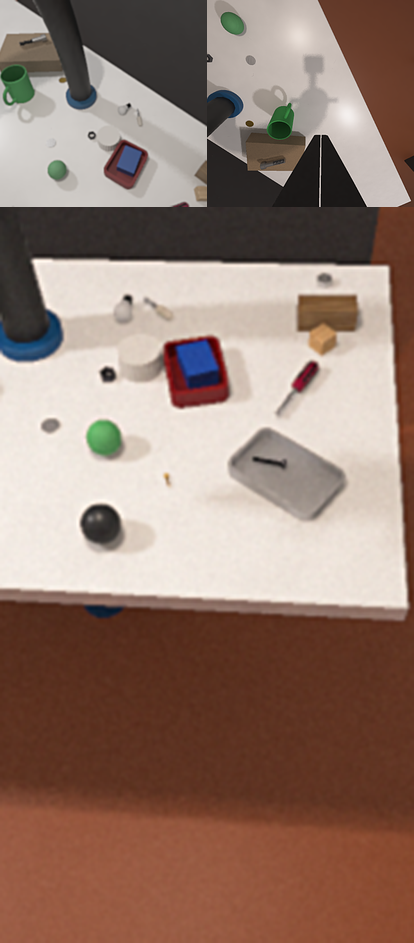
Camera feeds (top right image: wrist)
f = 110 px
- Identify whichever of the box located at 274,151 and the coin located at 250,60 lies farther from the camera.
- In terms of distance to the camera, between the box located at 274,151 and the coin located at 250,60 the larger belongs to the box.
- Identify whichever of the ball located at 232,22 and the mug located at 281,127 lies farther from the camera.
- In terms of distance to the camera, between the ball located at 232,22 and the mug located at 281,127 the larger belongs to the mug.
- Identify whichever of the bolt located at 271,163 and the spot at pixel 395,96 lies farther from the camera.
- In terms of distance to the camera, between the bolt located at 271,163 and the spot at pixel 395,96 the larger belongs to the spot at pixel 395,96.
